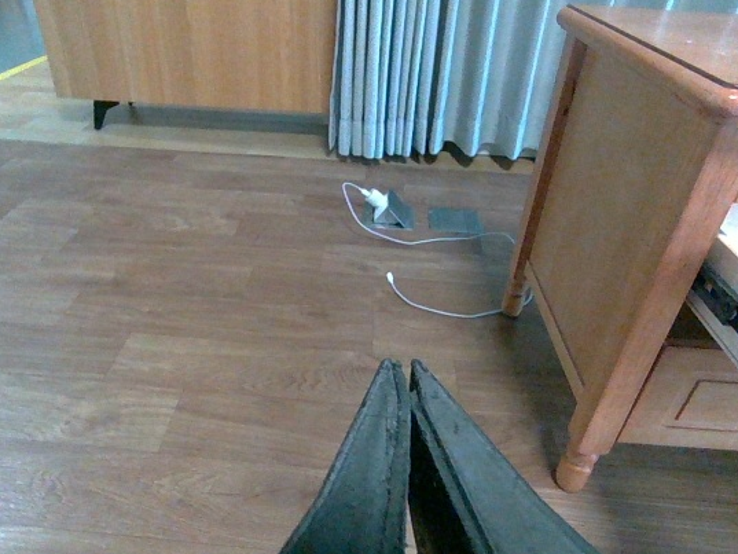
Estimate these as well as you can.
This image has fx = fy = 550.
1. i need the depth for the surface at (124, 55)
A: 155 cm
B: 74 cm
A
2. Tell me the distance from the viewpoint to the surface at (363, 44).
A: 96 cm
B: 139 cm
B
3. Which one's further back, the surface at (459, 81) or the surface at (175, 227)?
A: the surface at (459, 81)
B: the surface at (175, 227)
A
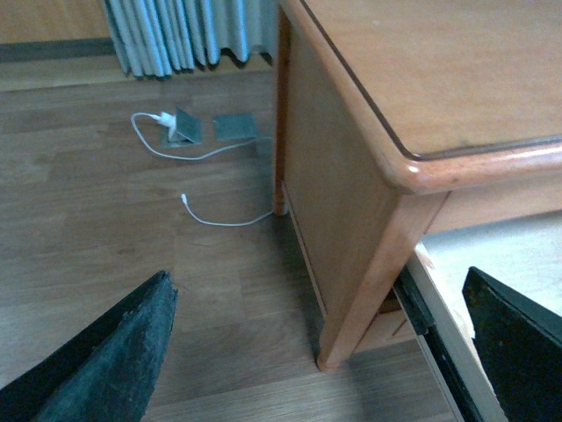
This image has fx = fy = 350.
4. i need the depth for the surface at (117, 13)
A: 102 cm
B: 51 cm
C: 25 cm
A
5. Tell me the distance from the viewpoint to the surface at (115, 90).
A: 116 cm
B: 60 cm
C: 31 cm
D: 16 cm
A
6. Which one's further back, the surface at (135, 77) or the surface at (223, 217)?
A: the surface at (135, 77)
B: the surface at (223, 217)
A
